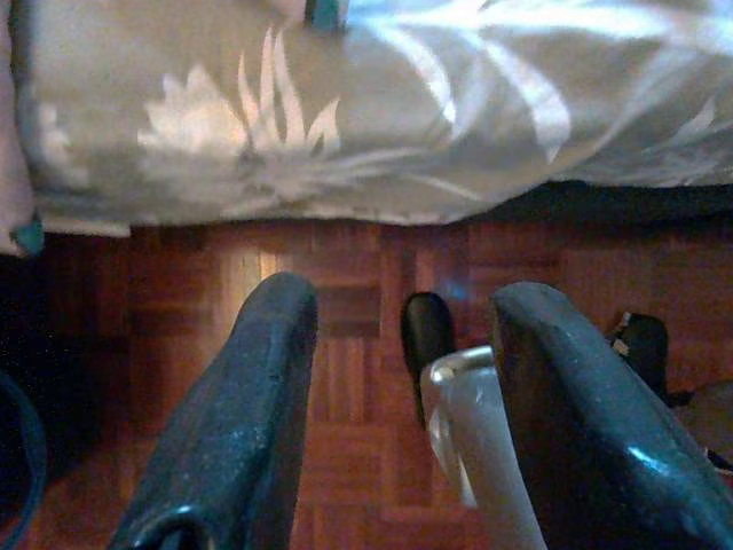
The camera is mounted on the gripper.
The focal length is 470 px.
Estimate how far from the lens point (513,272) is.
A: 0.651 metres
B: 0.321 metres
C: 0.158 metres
A
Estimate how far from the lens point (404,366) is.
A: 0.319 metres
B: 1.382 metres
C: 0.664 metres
C
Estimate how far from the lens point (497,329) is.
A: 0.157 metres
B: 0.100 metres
B
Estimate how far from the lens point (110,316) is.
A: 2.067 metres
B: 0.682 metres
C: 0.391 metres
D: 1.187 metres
B
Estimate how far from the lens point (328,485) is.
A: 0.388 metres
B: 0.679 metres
B
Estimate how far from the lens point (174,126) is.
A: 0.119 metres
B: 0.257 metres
B
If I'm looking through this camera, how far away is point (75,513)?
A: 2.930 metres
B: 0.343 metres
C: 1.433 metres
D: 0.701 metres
D
